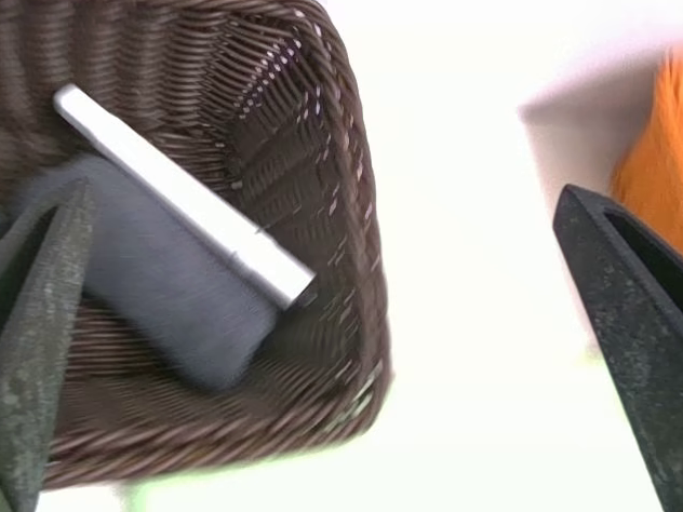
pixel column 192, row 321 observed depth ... 30 cm.
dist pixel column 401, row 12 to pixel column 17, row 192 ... 21 cm.
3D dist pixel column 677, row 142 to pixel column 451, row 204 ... 13 cm.
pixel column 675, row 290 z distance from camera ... 10 cm.
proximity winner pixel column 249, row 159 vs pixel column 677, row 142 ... Pixel column 249, row 159.
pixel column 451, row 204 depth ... 44 cm.
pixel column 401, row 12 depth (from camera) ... 35 cm.
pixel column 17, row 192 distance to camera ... 32 cm.
